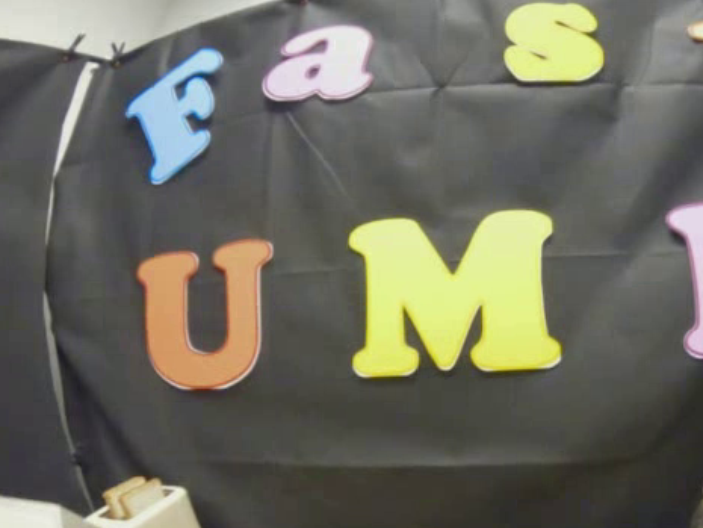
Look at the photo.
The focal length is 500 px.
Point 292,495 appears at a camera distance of 81.8cm.
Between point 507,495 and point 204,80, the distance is 117.4cm.
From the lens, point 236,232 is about 95.5cm away.
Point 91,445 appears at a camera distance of 87.5cm.
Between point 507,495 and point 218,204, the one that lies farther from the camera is point 218,204.
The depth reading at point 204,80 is 103.3cm.
